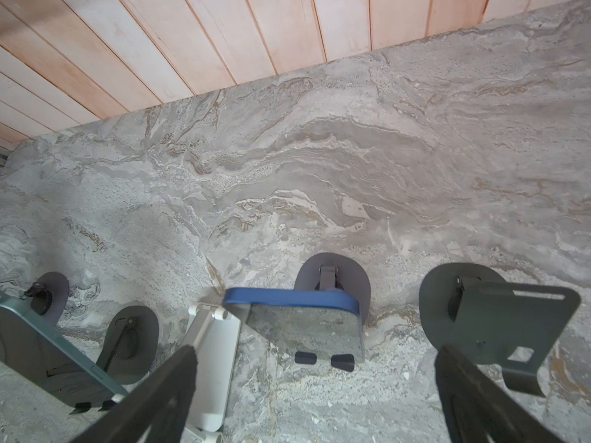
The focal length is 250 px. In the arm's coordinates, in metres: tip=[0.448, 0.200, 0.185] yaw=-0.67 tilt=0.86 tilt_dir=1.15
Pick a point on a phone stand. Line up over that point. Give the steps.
Phone stand: at (333, 274)
Going straight down, the gripper lands at: (358, 332)
Offset right in the picture ≈ -0.020 m
Offset up in the picture ≈ 0.051 m
Picture right, in the arm's axes = (cos(yaw), sin(yaw)) = (cos(-0.67), sin(-0.67)) = (0.784, -0.621)
Picture up, in the arm's axes = (-sin(yaw), cos(yaw)) = (0.621, 0.784)
Move = offset right × picture right + offset up × picture up = -0.020 × (0.784, -0.621) + 0.051 × (0.621, 0.784) = (0.016, 0.052) m
Target = tip + move = (0.448, 0.200) + (0.016, 0.052) = (0.464, 0.252) m
Distance to move = √(0.016² + 0.052²) = 0.054 m
Already lined up (within 0.02 m)? 0.054 ≥ 0.02, so no
